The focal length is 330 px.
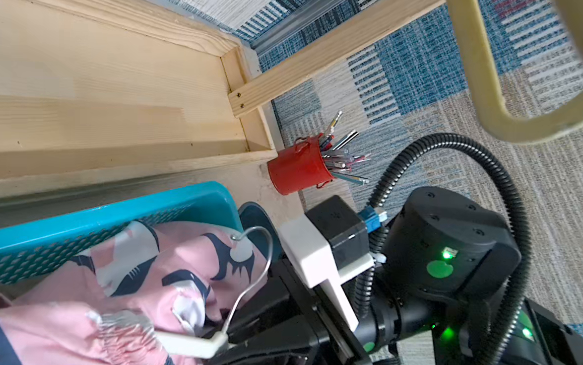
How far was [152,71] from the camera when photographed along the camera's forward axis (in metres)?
0.432

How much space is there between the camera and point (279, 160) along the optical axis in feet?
2.140

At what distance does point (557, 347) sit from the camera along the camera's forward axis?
0.966 ft

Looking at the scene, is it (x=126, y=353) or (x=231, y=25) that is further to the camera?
(x=231, y=25)

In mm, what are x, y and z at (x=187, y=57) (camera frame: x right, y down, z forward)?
(-169, -190, 513)

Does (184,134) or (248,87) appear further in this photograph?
(248,87)

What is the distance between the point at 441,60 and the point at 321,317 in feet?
1.914

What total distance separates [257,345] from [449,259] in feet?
0.443

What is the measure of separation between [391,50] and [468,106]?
6.38 inches

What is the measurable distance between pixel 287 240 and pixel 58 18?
34.2 centimetres

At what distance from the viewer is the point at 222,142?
0.546 metres

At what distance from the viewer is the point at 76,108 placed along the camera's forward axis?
316 mm

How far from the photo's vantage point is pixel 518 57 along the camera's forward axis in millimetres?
649

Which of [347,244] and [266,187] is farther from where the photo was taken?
[266,187]

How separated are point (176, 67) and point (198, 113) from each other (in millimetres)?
73

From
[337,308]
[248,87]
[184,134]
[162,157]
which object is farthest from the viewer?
[248,87]

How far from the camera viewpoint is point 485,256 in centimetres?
25.1

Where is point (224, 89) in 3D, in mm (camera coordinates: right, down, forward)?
(-124, -159, 594)

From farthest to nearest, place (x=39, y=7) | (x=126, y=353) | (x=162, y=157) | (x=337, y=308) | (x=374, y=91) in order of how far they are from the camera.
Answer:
(x=374, y=91)
(x=162, y=157)
(x=39, y=7)
(x=337, y=308)
(x=126, y=353)

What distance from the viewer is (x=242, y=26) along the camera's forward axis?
74.4 cm

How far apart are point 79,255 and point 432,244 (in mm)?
246

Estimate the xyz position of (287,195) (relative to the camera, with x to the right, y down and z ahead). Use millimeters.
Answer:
(-17, 25, 719)

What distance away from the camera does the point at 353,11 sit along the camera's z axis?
2.422 ft
